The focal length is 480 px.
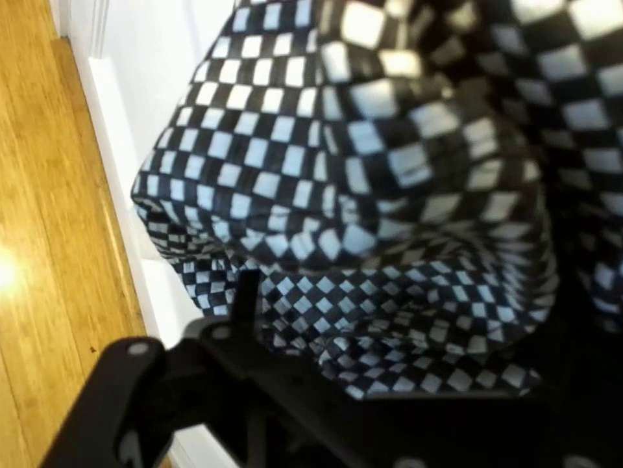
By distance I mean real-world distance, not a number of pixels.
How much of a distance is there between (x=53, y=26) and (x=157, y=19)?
65.8cm

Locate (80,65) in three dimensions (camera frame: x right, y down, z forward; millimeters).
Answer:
(-529, -385, 1073)

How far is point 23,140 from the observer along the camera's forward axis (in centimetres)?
106.4

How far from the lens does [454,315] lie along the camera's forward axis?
123mm

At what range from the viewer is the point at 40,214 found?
1.068 meters

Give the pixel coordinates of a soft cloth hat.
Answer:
(354, 208)

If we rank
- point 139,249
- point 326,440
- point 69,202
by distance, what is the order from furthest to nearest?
point 69,202
point 139,249
point 326,440

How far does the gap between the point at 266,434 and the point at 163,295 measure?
2.870ft

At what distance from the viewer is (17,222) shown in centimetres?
104.5

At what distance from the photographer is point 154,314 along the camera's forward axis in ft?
3.333

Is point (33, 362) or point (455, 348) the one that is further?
point (33, 362)

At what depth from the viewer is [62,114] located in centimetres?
111.2

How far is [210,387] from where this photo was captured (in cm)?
9.7

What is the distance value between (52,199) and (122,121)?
0.957 ft

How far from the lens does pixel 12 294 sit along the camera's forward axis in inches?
40.50

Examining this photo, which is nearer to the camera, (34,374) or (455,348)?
(455,348)

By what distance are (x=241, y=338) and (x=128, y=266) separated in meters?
1.126

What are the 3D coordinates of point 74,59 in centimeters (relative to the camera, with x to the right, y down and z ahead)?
(-57.6, -42.3, 113.9)
